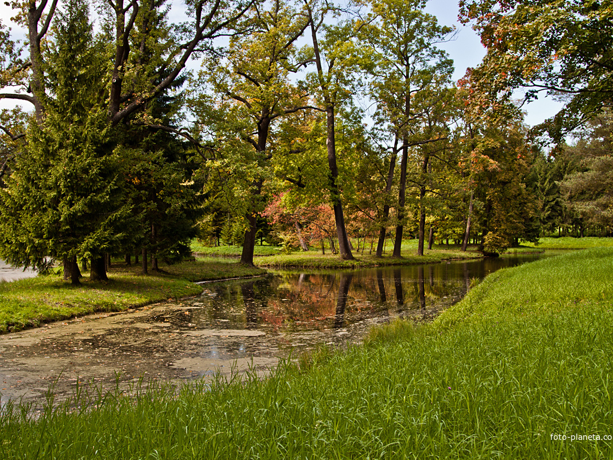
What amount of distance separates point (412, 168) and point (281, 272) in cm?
1800

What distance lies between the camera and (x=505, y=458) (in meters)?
2.30

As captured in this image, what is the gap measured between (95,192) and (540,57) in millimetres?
12768

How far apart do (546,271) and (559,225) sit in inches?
2096

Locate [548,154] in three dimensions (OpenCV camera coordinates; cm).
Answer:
(740, -229, 1287)

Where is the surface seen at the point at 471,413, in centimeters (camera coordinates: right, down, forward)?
(114, 128, 292)

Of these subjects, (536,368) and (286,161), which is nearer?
(536,368)

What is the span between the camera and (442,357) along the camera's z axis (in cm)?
470

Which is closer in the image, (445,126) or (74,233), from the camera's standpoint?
(74,233)

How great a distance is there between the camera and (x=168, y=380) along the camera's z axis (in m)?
5.59

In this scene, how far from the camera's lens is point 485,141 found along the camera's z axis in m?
24.4

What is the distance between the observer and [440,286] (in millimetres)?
17585

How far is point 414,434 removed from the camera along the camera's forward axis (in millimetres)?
2659

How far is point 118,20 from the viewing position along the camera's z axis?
47.4ft

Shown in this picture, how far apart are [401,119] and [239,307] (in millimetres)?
19642

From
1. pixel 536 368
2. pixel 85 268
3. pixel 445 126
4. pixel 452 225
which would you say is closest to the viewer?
pixel 536 368

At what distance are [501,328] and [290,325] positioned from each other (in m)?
5.06

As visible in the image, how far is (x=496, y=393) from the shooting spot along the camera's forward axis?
3.27m

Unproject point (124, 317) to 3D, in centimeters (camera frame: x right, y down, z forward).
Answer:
(-468, 226, 1067)

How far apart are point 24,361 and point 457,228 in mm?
43275

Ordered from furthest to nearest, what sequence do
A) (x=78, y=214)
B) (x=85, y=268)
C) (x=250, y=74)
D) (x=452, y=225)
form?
1. (x=452, y=225)
2. (x=250, y=74)
3. (x=85, y=268)
4. (x=78, y=214)

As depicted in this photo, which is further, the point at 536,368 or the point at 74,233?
the point at 74,233

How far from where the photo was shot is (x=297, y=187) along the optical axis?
2568cm
